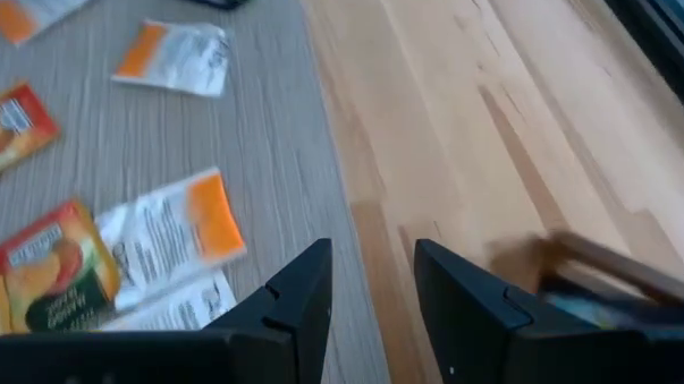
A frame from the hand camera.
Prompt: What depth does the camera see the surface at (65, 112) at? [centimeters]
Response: The depth is 26.3cm.

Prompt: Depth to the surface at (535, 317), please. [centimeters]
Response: 6.3cm from the camera.

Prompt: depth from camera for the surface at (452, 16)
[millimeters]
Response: The depth is 302mm.

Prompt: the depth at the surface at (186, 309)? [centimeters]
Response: That's 20.8cm.

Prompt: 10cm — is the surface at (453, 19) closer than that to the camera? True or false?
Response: false

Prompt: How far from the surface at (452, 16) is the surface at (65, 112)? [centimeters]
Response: roughly 30.5cm

